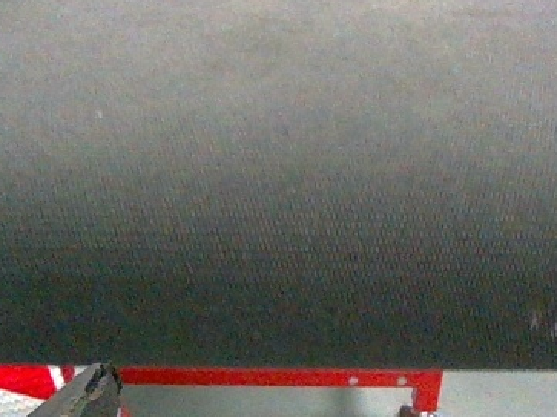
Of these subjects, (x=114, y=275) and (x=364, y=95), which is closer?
(x=114, y=275)

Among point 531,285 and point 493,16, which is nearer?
point 531,285

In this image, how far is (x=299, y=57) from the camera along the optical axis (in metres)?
0.288

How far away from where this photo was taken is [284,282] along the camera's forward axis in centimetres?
18.5

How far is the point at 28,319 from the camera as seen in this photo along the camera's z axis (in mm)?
191

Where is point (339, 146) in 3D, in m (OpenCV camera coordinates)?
(0.020, -0.020, 0.204)

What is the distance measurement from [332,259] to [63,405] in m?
0.109

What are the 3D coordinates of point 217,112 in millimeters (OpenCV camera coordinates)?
(-22, -35, 227)

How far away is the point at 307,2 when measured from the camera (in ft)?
1.297

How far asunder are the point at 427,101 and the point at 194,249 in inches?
4.36

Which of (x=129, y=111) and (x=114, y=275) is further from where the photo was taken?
(x=129, y=111)

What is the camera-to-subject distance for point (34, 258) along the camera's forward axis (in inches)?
7.25

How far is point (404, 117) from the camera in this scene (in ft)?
0.731

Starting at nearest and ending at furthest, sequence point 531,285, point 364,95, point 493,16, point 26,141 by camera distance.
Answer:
point 531,285, point 26,141, point 364,95, point 493,16

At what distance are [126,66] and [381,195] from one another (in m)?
0.142

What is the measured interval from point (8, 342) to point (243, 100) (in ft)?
0.387

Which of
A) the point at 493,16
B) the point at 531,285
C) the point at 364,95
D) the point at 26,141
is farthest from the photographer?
the point at 493,16

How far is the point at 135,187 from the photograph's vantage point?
190mm

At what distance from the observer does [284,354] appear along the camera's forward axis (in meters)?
0.197

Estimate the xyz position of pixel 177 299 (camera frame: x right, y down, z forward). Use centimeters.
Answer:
(-3.1, 2.8, 18.7)

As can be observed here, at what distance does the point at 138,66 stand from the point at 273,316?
0.465ft

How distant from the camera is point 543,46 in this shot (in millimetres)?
307
